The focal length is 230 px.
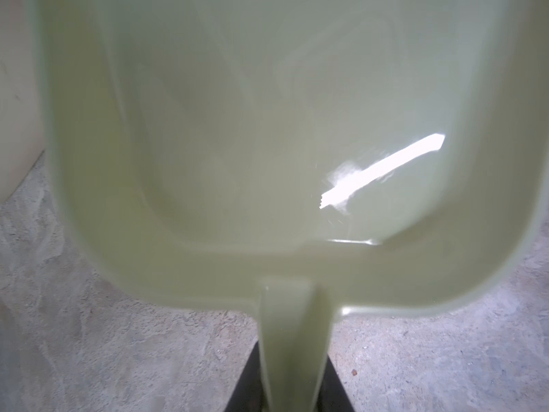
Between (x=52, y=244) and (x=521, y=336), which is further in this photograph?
(x=52, y=244)

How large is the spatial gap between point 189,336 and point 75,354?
115 mm

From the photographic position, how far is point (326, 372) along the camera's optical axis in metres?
0.075

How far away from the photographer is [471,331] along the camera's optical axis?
0.142 metres

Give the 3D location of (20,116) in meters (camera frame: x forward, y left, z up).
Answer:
(0.190, 0.196, 0.065)

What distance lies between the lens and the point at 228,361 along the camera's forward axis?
17.6 cm

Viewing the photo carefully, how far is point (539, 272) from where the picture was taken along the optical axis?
5.34 inches

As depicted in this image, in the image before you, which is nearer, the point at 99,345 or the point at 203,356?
the point at 203,356

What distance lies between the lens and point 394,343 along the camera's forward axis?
0.151 m

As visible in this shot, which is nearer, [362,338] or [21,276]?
[362,338]

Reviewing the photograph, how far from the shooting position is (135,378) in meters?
0.193

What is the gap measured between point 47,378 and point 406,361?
1.026ft

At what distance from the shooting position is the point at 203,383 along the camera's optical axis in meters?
0.180

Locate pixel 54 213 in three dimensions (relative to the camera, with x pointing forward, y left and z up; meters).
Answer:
(0.216, 0.198, -0.006)

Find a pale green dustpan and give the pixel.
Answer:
(250, 143)

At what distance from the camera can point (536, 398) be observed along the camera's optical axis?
132mm

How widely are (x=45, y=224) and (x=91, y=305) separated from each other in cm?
8.2

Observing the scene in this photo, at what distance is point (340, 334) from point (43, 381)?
277mm
